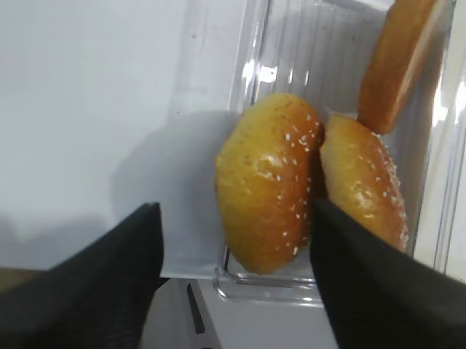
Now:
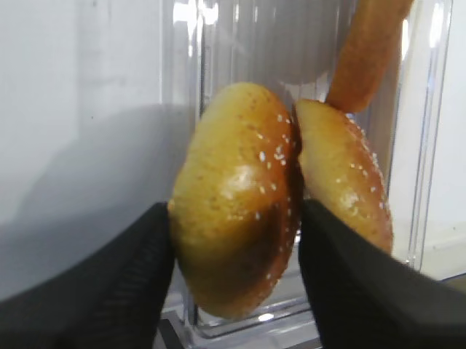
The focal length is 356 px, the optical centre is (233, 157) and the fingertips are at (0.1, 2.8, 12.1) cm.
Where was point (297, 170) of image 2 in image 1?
[318, 160]
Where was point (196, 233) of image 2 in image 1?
[231, 179]
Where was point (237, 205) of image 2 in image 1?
[264, 165]
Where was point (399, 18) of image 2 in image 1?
[407, 51]
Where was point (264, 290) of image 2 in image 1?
[281, 246]
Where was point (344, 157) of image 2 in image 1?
[356, 151]
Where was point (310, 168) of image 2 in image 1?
[327, 155]
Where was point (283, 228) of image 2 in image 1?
[301, 200]
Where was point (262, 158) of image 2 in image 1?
[287, 138]
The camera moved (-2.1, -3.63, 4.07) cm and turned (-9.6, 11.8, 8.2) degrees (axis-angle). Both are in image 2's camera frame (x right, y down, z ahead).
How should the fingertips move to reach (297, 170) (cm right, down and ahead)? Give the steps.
In image 1: (318, 160)
Lens distortion: small
Without the rotation = (318, 160) rotated by (9.6, -11.8, -8.2) degrees = (239, 94)
Parallax in y = 94 - 170 = -76 px
Pixels from centre = 94 - 157 = -63 px
Depth = (focal length × move down - pixels from centre × move ahead) / parallax = (356 × (-3.63) - (-63) × 4.07) / (-76) = (-1292.28 - (-256.41)) / (-76) = -1035.87 / (-76) = 13.6 cm
Right of the camera = (x - centre x) × depth / focal length = (297 - 233) × 13.6 / 356 = 2.4 cm
Down from the camera = (y - centre y) × depth / focal length = (170 - 157) × 13.6 / 356 = 0.5 cm
Offset = (right, down, depth) - fingertips = (2.4, 0.5, 13.6) - (0.1, 2.8, 12.1) = (2.3, -2.3, 1.5) cm
Between the fingers? no
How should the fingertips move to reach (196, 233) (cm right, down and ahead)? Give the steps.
In image 1: (231, 179)
Lens distortion: small
Without the rotation = (231, 179) rotated by (9.6, -11.8, -8.2) degrees = (155, 124)
Parallax in y = 124 - 233 = -109 px
Pixels from centre = 124 - 157 = -33 px
Depth = (focal length × move down - pixels from centre × move ahead) / parallax = (356 × (-3.63) - (-33) × 4.07) / (-109) = (-1292.28 - (-134.31)) / (-109) = -1157.97 / (-109) = 10.6 cm
Right of the camera = (x - centre x) × depth / focal length = (196 - 233) × 10.6 / 356 = -1.1 cm
Down from the camera = (y - centre y) × depth / focal length = (233 - 157) × 10.6 / 356 = 2.3 cm
Offset = (right, down, depth) - fingertips = (-1.1, 2.3, 10.6) - (0.1, 2.8, 12.1) = (-1.2, -0.5, -1.5) cm
Between the fingers? maybe
